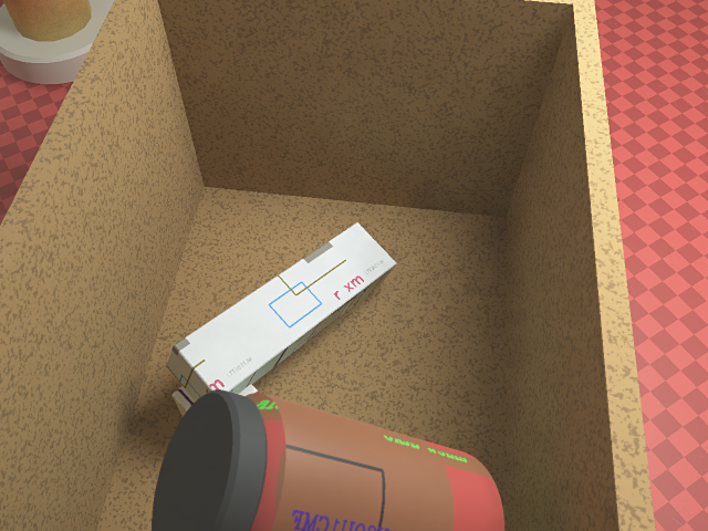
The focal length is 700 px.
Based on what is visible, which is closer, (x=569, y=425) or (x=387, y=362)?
(x=569, y=425)

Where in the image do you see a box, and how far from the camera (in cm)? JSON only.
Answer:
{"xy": [280, 315], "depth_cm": 48.9}

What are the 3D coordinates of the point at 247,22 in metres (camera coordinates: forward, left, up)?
(0.481, 0.074, 0.168)

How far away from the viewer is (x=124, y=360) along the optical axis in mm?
485

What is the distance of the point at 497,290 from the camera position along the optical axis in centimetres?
57.8

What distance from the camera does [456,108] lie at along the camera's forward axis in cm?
52.4

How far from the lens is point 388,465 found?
29.4 centimetres

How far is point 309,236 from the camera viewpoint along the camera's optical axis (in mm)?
606

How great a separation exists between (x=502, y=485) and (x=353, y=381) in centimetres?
13.0

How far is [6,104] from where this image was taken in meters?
0.697

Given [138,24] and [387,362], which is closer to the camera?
[138,24]

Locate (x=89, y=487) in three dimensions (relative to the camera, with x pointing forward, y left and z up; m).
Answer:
(0.447, 0.171, -0.143)

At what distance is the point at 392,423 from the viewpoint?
1.681 ft

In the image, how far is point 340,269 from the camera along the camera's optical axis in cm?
52.8

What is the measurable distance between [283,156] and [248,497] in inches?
15.00

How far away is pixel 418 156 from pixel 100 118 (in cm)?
26.0

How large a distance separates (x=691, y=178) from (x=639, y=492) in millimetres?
464
